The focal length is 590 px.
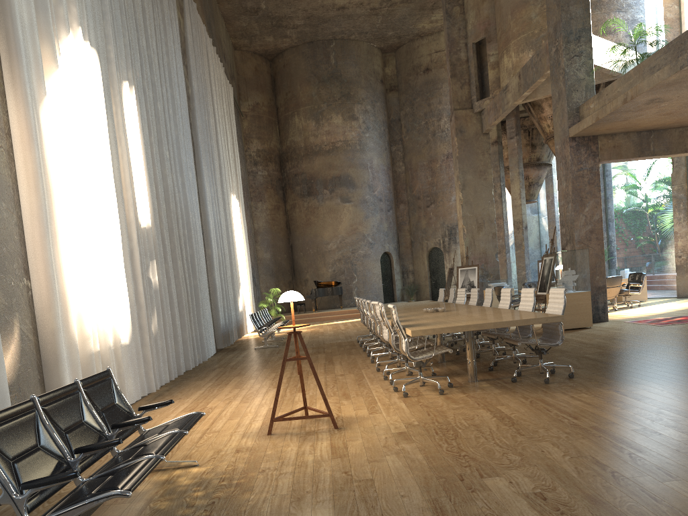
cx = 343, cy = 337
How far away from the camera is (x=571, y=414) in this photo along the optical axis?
5070 mm

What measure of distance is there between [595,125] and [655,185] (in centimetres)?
2755

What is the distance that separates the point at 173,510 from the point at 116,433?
0.69 meters

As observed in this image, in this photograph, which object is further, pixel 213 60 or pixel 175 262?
pixel 213 60

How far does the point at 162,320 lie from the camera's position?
348 inches

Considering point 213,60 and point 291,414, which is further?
point 213,60

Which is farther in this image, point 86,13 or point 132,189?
point 132,189

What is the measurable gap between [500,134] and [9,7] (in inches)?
683

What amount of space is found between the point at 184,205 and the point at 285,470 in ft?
27.3

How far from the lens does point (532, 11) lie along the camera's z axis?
50.1 feet

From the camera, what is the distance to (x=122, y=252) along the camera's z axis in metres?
7.45

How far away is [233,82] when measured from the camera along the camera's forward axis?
23263mm

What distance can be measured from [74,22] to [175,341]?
4.69 m

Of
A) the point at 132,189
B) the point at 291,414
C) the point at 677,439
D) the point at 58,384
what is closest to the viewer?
the point at 677,439

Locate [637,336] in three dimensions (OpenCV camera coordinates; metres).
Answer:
(4.78, -0.01, 9.60)

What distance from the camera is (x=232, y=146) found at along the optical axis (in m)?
19.7

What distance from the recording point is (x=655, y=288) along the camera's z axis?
107ft

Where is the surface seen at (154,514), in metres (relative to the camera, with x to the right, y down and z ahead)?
(-1.16, 1.09, 3.62)

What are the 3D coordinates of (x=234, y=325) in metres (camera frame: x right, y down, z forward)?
(-2.99, -0.34, 16.14)

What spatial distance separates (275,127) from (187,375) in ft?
62.6

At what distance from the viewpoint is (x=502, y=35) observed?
16.4 metres

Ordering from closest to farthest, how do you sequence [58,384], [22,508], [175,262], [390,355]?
[22,508] < [58,384] < [390,355] < [175,262]

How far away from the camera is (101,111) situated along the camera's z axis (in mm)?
7204
